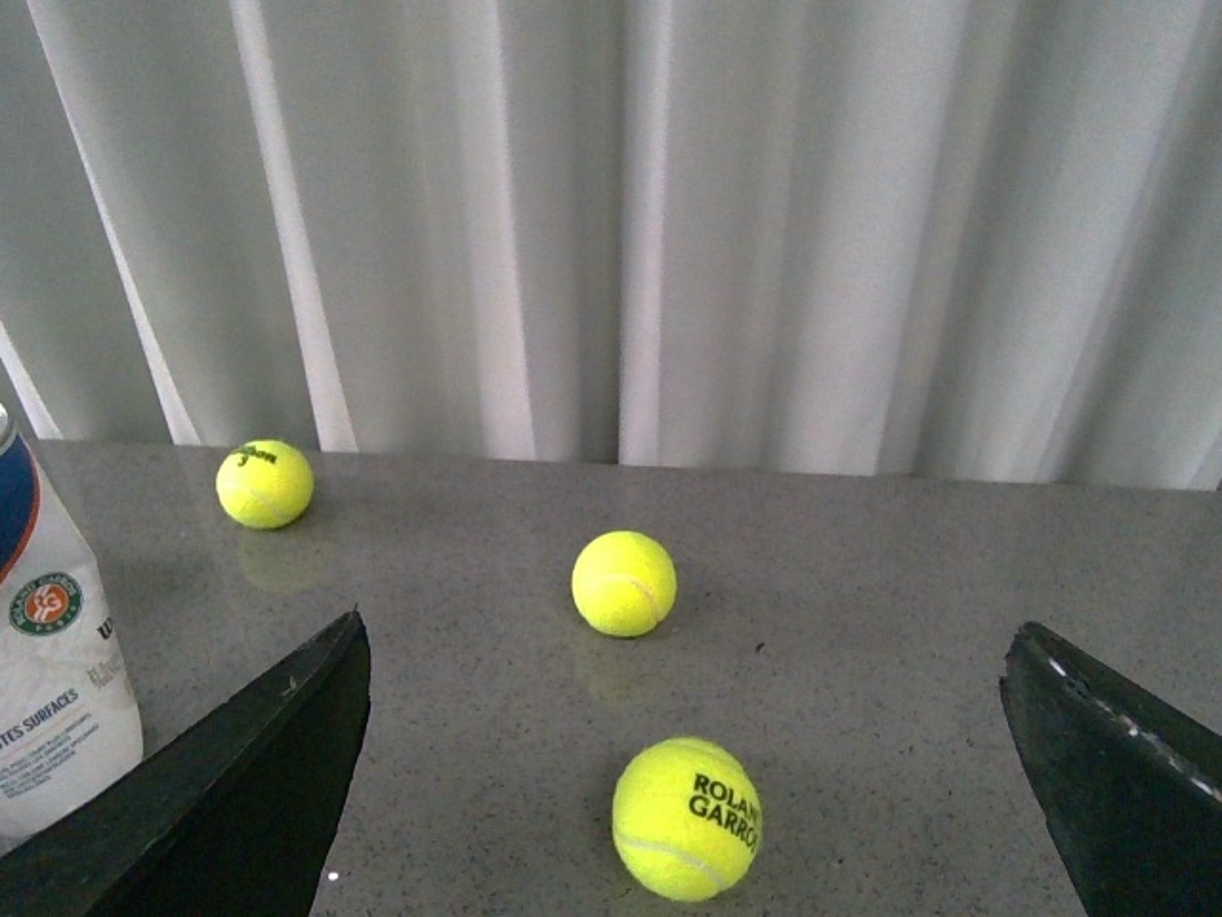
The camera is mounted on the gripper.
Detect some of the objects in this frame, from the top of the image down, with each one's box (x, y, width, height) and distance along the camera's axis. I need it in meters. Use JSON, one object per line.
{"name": "yellow tennis ball", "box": [216, 439, 97, 90], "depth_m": 0.564}
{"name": "yellow tennis ball", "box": [571, 531, 107, 105], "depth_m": 0.466}
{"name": "yellow tennis ball", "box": [613, 737, 151, 165], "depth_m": 0.319}

